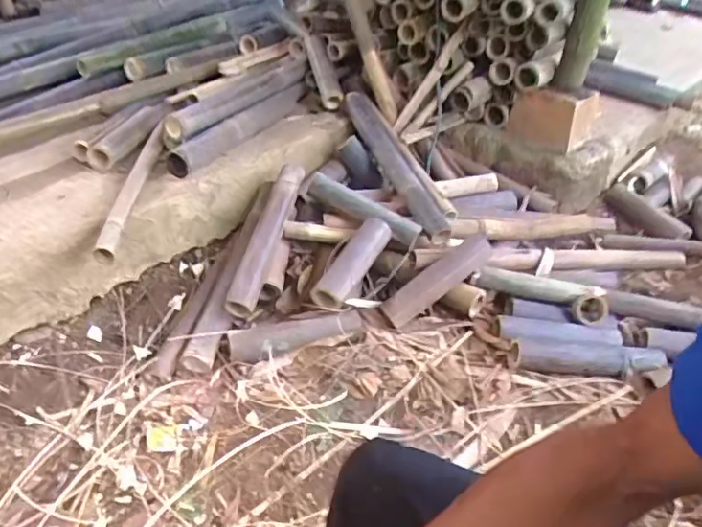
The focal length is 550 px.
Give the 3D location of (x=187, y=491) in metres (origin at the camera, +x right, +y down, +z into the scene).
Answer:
(-0.303, 0.421, 1.013)

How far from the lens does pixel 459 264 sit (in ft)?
4.64

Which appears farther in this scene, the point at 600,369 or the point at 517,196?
the point at 517,196

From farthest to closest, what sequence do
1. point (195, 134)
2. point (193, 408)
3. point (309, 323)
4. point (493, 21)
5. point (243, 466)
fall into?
point (493, 21)
point (195, 134)
point (309, 323)
point (193, 408)
point (243, 466)

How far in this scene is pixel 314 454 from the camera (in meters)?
1.09

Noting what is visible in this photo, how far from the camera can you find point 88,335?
125.6 centimetres

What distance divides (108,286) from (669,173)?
2.05 meters

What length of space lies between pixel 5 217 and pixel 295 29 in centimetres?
123.8

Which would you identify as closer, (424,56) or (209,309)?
(209,309)

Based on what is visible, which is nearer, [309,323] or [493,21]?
[309,323]

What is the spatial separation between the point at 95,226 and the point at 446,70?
1251 millimetres

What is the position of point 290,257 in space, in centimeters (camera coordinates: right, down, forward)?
(-17.0, -1.8, 154.7)

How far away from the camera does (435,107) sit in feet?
6.22

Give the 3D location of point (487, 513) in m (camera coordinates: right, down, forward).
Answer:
(0.098, 0.178, 0.391)

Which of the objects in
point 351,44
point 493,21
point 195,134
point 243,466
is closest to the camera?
point 243,466

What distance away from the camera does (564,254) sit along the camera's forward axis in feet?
5.25

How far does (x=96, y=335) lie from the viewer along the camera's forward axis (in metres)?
1.27

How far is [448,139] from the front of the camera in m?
1.98

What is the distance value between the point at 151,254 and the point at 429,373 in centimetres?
75.4

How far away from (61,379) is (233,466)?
42.3 cm

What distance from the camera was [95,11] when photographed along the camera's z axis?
2156 mm

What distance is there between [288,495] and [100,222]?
0.77m

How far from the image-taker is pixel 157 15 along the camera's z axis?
2.23m
